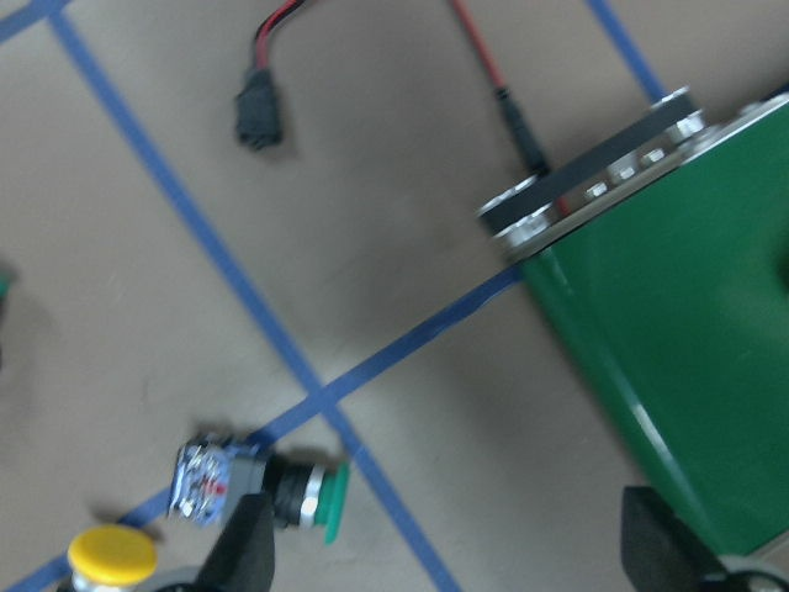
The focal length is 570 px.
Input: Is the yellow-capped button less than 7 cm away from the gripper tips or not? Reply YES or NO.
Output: NO.
